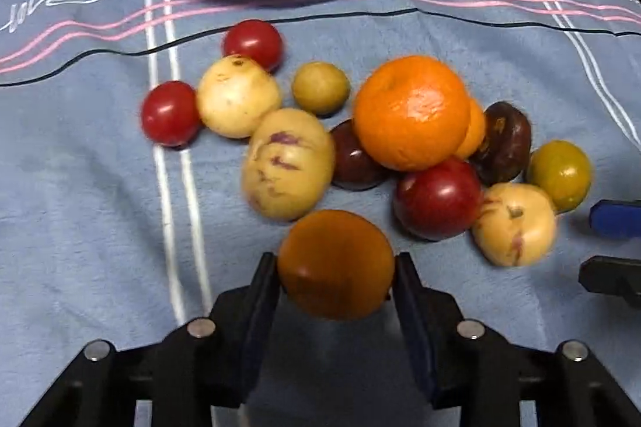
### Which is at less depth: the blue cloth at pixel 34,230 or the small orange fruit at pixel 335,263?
Going with the small orange fruit.

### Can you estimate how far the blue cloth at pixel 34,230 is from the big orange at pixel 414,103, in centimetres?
Looks like 18.8 centimetres.

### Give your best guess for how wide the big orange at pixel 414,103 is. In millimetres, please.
Probably around 45 millimetres.

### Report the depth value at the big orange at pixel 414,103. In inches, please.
4.7 inches from the camera.

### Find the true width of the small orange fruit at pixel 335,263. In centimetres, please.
Somewhere near 3.6 centimetres.

